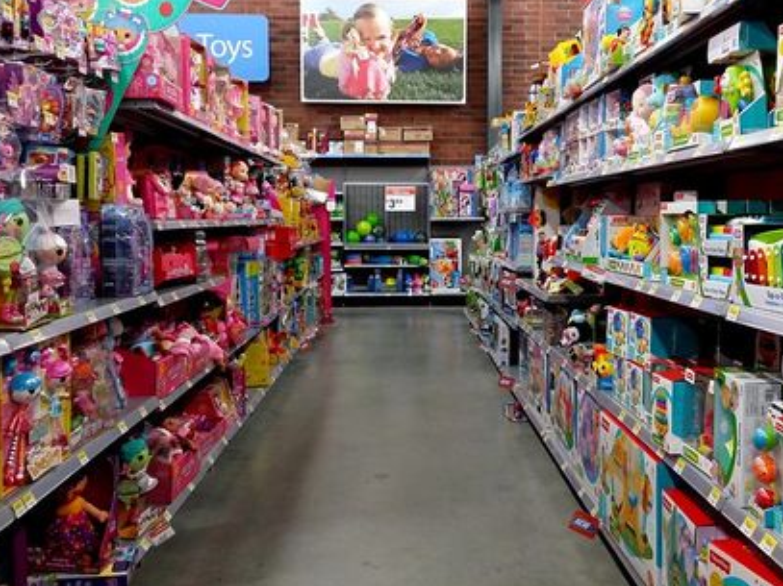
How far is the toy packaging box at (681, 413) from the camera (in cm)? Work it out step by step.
Edge pixels: (683, 365), (669, 454)
Real size: about 26.9 cm
Size in the image = sqrt((683 - 669)^2 + (454 - 365)^2) = 90 px
Focal length: about 800 px
Depth = focal length * real size / size in the image = 800 * 26.9 / 90 = 239.1 cm
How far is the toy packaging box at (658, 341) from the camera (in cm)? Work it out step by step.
Edge pixels: (626, 337), (696, 337)
Real size: about 24.0 cm
Size in the image = 696 - 626 = 70 px
Depth = focal length * real size / size in the image = 800 * 24.0 / 70 = 274.3 cm
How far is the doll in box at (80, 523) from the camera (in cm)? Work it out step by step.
Edge pixels: (86, 476), (66, 571)
Real size: about 30.2 cm
Size in the image = sqrt((86 - 66)^2 + (571 - 476)^2) = 97 px
Depth = focal length * real size / size in the image = 800 * 30.2 / 97 = 249.1 cm
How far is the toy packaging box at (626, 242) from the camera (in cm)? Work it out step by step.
Edge pixels: (630, 215), (630, 274)
Real size: about 23.3 cm
Size in the image = 274 - 215 = 59 px
Depth = focal length * real size / size in the image = 800 * 23.3 / 59 = 315.9 cm
